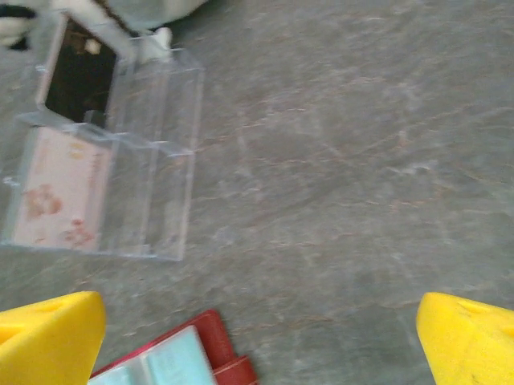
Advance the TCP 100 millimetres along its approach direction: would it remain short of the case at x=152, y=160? Yes
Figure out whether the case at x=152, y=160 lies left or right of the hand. left
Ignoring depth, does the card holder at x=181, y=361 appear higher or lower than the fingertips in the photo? Lower
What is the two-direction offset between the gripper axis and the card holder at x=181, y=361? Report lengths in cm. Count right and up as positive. -6.0, -14.5
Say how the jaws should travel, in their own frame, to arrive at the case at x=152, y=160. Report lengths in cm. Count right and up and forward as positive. -10.7, -3.7, 22.3
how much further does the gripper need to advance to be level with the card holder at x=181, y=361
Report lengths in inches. 3.3
